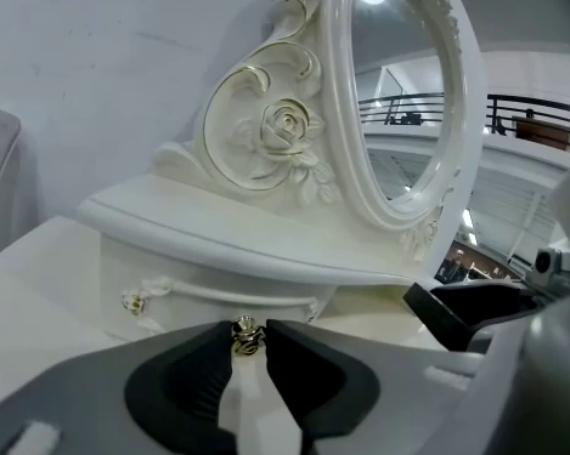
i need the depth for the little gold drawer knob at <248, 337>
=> 9.8 centimetres.
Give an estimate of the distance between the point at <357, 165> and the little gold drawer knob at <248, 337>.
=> 25.3 centimetres.
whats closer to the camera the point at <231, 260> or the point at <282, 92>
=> The point at <231, 260>.
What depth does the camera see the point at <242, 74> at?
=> 15.2 centimetres.
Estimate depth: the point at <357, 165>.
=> 25.4 centimetres.
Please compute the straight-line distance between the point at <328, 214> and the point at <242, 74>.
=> 21.6 centimetres.
